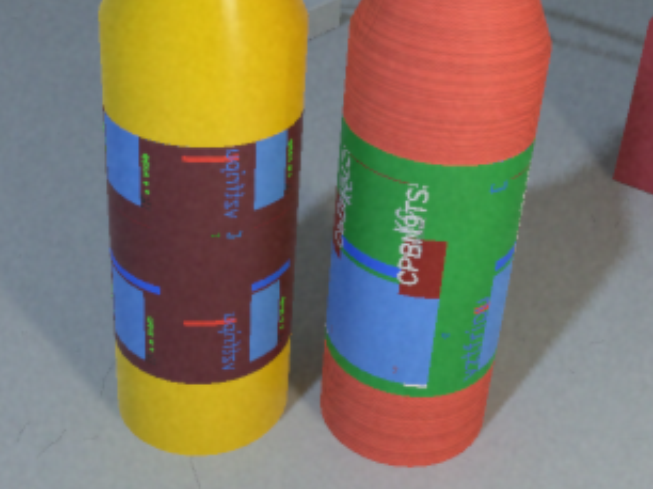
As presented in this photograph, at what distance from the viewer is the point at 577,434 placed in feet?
1.51

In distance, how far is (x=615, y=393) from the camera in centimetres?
48.2

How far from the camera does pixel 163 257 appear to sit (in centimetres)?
38.2

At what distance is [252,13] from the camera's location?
1.100 ft

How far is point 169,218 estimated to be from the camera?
14.61 inches

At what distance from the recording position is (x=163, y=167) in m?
0.36

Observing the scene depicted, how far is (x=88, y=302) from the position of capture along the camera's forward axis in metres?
0.52

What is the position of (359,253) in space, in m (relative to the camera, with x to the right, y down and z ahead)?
(0.013, 0.003, 0.390)

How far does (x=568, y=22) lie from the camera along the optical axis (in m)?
0.89

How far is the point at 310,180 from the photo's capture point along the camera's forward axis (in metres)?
0.63

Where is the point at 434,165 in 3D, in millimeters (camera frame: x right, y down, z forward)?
(38, -28, 353)
